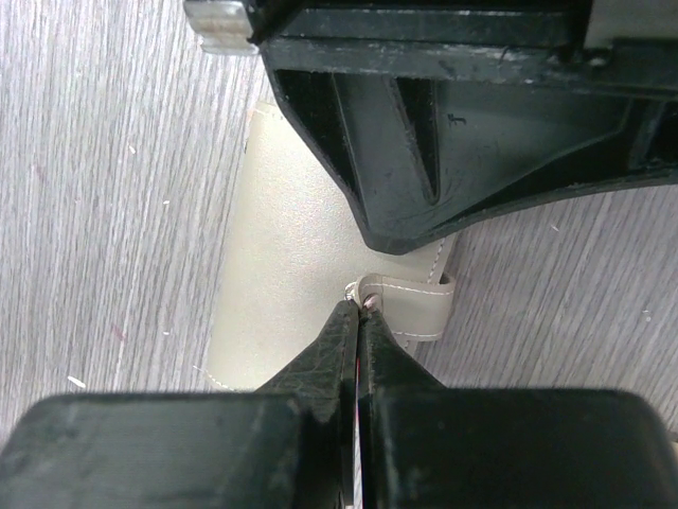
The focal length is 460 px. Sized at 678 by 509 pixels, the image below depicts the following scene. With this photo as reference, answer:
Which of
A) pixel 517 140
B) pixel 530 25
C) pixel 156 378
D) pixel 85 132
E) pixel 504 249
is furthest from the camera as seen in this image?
pixel 156 378

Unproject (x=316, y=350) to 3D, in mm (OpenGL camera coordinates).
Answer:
(-5, -22, -104)

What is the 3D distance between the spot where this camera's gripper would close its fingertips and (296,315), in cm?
2.6

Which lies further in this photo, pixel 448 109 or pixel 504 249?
pixel 504 249

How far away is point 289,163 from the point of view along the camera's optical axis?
15.1 cm

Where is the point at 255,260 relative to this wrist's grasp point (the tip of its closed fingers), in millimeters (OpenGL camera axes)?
(-35, 18, -14)

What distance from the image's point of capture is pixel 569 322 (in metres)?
0.166

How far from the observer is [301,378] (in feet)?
0.289

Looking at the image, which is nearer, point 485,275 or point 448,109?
point 448,109

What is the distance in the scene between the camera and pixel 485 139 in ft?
0.293

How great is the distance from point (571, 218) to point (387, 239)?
0.238 ft

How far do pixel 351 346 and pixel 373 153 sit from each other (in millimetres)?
45

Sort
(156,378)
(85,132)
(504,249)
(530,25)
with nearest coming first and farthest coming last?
(530,25) < (504,249) < (85,132) < (156,378)

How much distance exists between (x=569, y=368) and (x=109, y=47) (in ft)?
0.693

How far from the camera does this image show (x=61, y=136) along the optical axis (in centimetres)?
18.7

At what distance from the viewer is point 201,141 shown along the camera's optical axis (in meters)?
0.177

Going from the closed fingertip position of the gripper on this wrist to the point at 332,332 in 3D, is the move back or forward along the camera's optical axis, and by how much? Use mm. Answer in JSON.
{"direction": "back", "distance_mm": 31}

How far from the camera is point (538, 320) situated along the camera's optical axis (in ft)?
0.550

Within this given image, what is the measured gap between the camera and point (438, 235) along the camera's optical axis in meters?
0.121

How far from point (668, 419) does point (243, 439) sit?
196mm

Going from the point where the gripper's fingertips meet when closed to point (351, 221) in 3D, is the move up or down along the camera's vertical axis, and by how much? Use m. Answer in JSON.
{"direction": "up", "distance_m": 0.031}

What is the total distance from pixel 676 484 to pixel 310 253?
0.132 m

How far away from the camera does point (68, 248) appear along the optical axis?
0.651 ft

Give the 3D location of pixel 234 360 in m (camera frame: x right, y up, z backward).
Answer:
(-0.039, -0.040, -0.175)

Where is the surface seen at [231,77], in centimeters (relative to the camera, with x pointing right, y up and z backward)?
(-3.9, 6.4, -16.9)

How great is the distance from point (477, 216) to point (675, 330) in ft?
0.368

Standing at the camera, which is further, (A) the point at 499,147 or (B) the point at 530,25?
(A) the point at 499,147
